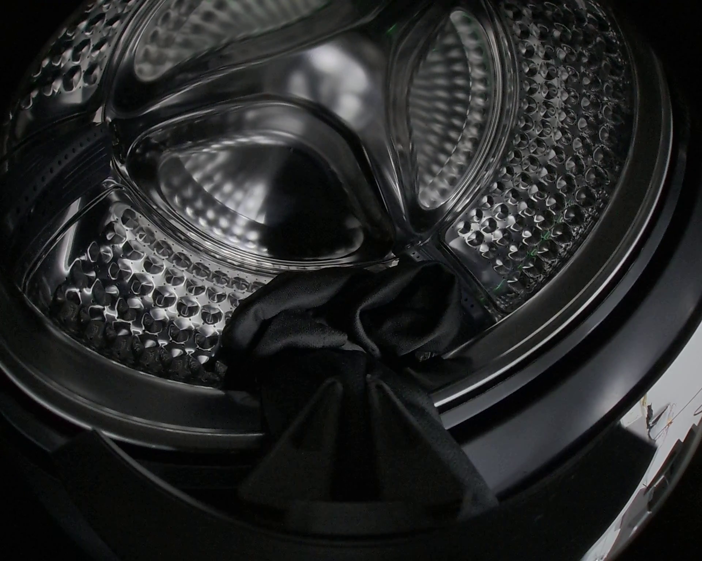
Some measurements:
1. As seen in the photo, which lies farther from the camera: the point at <274, 208> or the point at <230, 164>?
the point at <274, 208>
2. The point at <461, 186> is how far from the camera (m)?
0.258 metres
3. Roughly how much farther back than the point at <183, 311> is the point at <354, 251> (m)?
0.147 metres
4. I want to know how far the point at <209, 187> is from the camera. (in m)
0.175 metres
